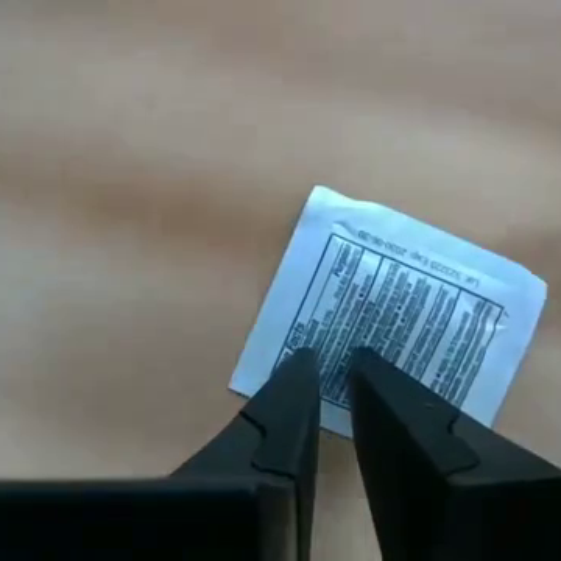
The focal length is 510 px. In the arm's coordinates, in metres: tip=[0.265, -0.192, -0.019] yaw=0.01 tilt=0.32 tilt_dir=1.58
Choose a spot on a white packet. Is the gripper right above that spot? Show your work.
White packet: pixel (387, 287)
Where the gripper would land: (340, 365)
Offset right in the picture ≈ 0.009 m
Offset up in the picture ≈ 0.018 m
Picture right, in the arm's axes = (cos(yaw), sin(yaw)) = (cos(0.01), sin(0.01)) = (1.000, 0.010)
Picture up, in the arm's axes = (-sin(yaw), cos(yaw)) = (-0.010, 1.000)
Move = offset right × picture right + offset up × picture up = 0.009 × (1.000, 0.010) + 0.018 × (-0.010, 1.000) = (0.009, 0.018) m
New position = tip + move = (0.265, -0.192) + (0.009, 0.018) = (0.274, -0.174) m
Length of the move = √(0.009² + 0.018²) = 0.02012 m
Lined up (within 0.02 m)? 0.02012 ≥ 0.02, so no
